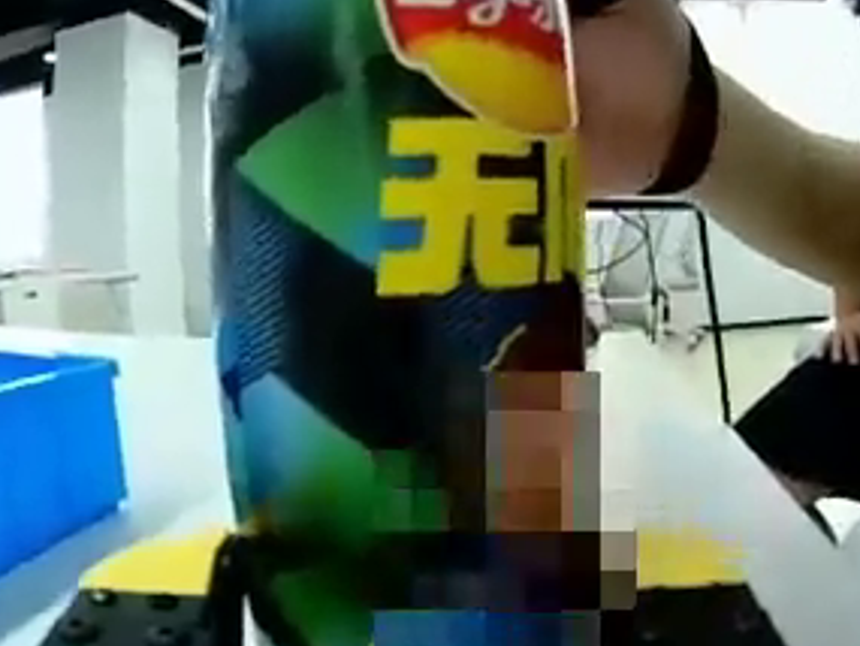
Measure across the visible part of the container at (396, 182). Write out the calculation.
Physical size ≈ 5.1 cm
Edges: (218, 303), (577, 286)
Size in the image = √((577 − 218)² + (303 − 286)²) = 359 px
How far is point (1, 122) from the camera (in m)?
5.093
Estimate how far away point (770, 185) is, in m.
0.271
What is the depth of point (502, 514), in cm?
7.8
